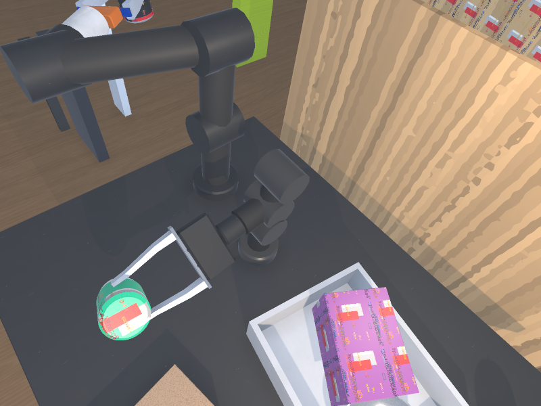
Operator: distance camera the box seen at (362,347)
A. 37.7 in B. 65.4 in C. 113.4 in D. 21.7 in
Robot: D.
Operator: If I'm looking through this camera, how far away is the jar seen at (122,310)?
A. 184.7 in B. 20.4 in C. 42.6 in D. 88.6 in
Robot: B.
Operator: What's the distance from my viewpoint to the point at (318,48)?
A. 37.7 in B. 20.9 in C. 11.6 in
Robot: A.
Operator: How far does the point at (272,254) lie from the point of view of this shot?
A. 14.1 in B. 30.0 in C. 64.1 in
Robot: B.
